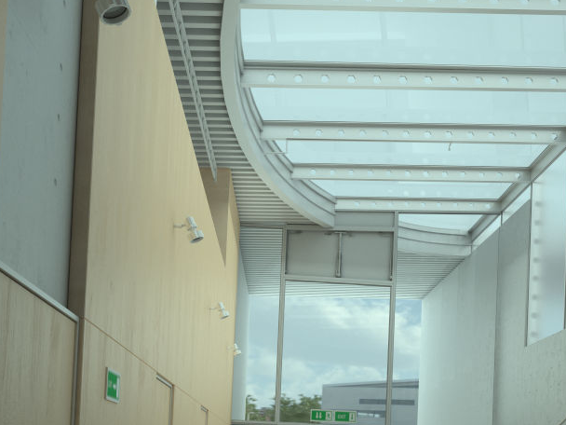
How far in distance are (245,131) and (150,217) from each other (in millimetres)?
5400

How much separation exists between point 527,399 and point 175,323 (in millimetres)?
7591

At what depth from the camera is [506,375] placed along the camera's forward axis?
1311 cm

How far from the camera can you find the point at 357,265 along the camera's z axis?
1452cm

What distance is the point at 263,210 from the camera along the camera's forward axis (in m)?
13.8

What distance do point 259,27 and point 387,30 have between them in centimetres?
134

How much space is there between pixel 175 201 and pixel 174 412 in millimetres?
1587

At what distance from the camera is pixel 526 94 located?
10552mm

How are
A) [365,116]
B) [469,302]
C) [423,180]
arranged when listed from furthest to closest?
[469,302] → [423,180] → [365,116]

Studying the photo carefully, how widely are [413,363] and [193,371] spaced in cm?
736

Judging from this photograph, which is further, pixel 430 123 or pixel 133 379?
pixel 430 123

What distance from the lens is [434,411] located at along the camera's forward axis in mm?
13688

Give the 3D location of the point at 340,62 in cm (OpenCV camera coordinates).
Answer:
(67, -162, 980)

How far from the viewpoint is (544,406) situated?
11.0m

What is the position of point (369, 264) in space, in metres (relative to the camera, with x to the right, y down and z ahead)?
(1.54, 0.90, 14.52)

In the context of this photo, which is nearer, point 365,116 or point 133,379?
point 133,379

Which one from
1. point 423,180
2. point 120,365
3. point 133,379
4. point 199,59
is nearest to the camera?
point 120,365

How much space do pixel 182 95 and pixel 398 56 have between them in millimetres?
2443

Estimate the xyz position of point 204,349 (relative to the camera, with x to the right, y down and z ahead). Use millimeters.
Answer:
(-849, 1430, 8463)

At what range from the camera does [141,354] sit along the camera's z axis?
4689 mm

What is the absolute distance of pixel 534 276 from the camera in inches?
487

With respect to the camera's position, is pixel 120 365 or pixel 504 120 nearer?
pixel 120 365

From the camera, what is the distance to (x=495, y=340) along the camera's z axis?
14.1m
